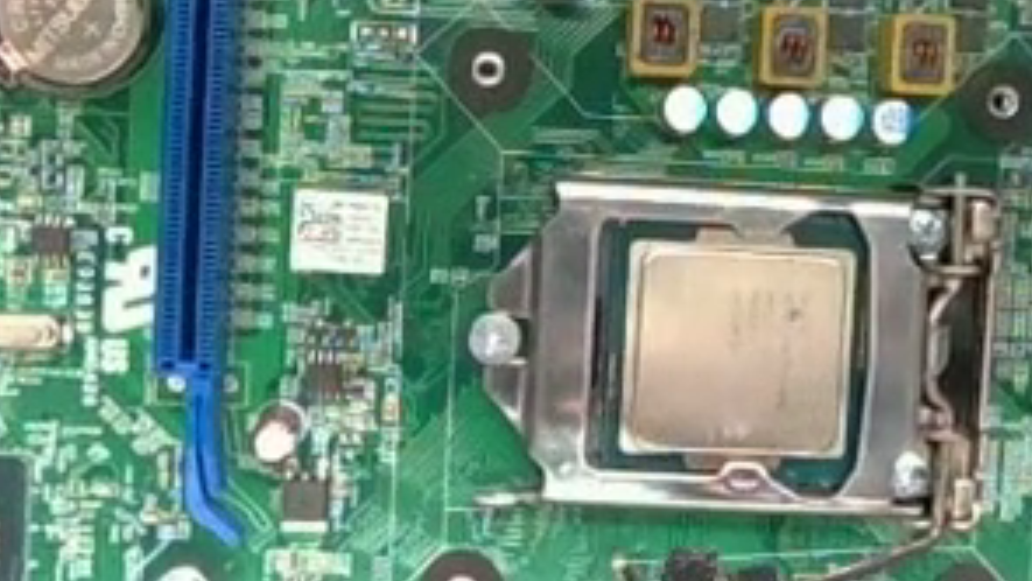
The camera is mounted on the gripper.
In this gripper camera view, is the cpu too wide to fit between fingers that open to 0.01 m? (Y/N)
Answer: Y.
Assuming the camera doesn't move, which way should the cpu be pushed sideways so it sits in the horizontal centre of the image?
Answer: Left.
